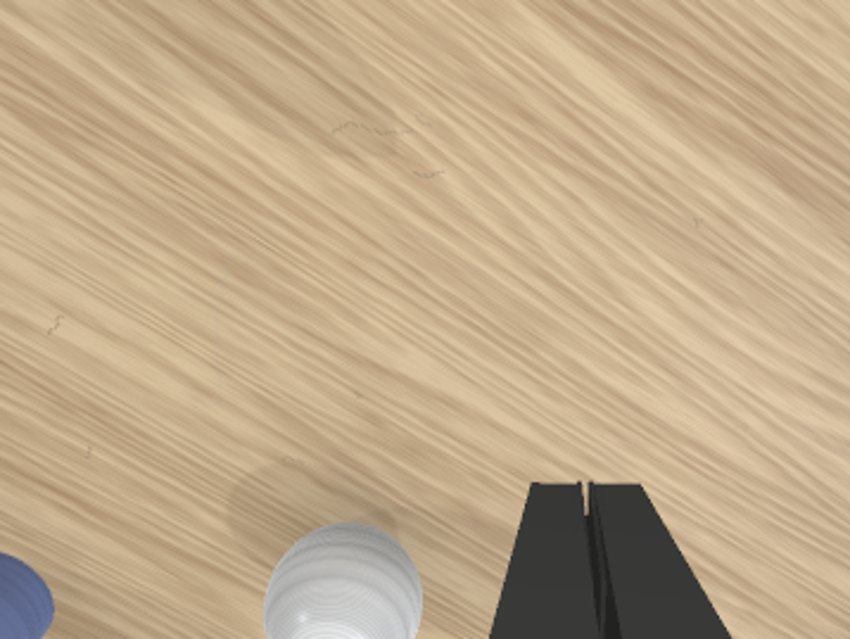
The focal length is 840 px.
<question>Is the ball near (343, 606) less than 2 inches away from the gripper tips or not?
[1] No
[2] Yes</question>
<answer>1</answer>
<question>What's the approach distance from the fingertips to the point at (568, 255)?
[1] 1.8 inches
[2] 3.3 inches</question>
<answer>2</answer>
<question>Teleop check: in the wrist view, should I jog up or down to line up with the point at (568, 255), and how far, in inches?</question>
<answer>up by 0.5 inches</answer>
